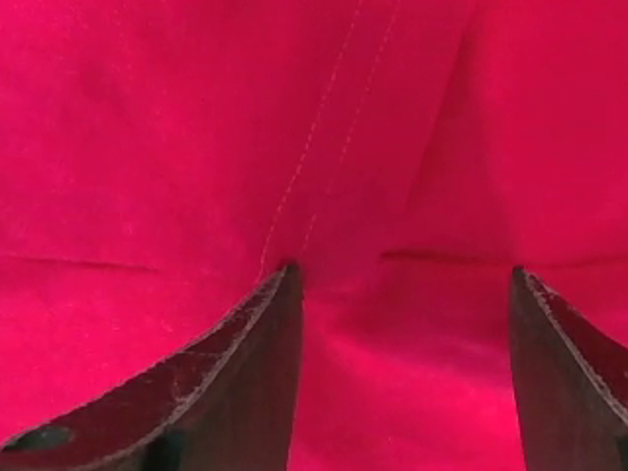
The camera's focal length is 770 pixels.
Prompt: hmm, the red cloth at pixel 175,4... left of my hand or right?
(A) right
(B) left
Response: B

